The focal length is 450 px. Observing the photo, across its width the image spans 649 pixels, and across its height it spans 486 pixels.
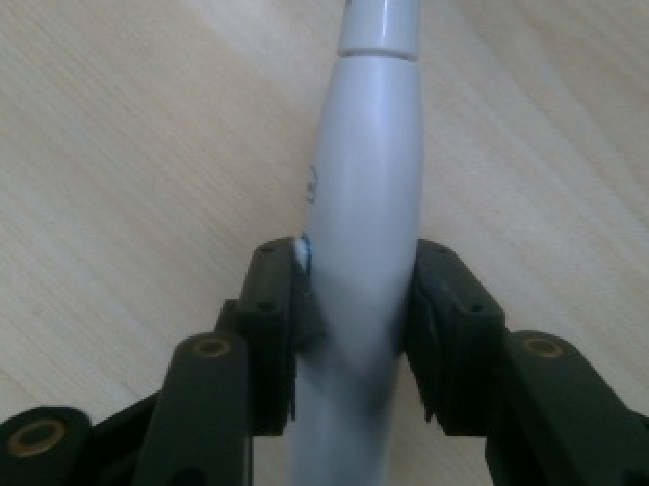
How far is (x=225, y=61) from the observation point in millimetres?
135

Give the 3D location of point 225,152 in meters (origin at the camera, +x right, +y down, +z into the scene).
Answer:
(-0.030, -0.027, 0.136)

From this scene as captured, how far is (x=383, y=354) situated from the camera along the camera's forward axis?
0.091m

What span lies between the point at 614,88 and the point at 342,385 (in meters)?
0.118

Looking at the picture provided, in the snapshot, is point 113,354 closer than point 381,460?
No

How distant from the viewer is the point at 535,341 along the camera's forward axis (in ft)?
0.235

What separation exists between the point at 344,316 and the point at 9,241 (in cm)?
11.5

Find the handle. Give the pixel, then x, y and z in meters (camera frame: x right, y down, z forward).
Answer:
(371, 150), at (0.008, -0.017, 0.082)

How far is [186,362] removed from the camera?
2.55 inches

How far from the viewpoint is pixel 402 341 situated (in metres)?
0.094

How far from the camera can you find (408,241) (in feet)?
0.289

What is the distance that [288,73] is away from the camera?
5.31 inches

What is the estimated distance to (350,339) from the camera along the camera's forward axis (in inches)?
3.50

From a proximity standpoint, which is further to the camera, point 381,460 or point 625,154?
point 625,154

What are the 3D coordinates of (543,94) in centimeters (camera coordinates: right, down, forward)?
(6.4, -4.4, 13.5)

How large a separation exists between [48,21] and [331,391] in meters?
0.137

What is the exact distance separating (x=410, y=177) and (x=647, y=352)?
4.21 inches
